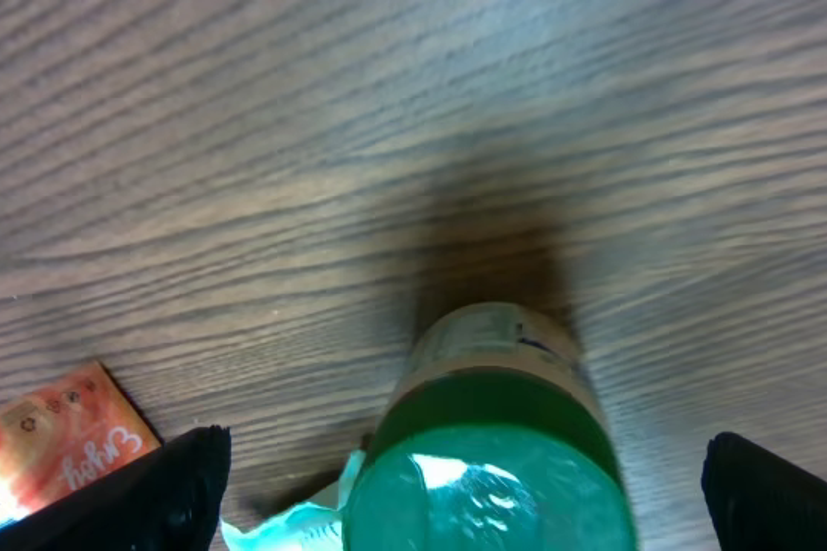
Measured along the approach axis, the fingertips are short of the small orange packet by 63 mm.
The lateral offset of the small orange packet from the gripper fingertips is 144 mm to the left.
